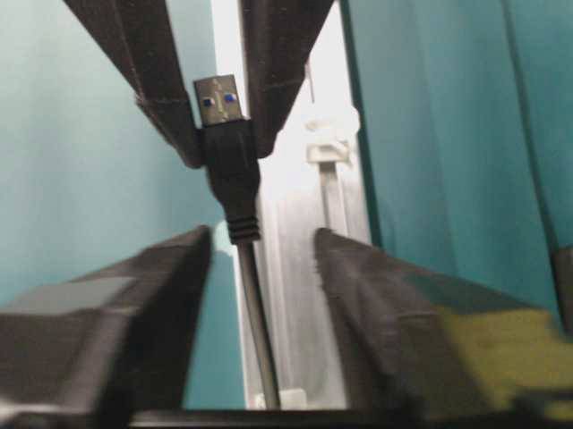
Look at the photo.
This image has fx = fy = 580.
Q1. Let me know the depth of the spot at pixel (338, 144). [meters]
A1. Approximately 0.249 meters.

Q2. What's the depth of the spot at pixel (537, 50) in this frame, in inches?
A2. Approximately 11.5 inches.

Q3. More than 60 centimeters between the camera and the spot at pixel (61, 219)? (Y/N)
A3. N.

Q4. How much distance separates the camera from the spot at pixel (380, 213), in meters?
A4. Approximately 0.274 meters.

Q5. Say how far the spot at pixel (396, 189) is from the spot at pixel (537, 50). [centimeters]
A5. Approximately 10.4 centimeters.

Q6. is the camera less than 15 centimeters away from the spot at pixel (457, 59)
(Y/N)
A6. N.

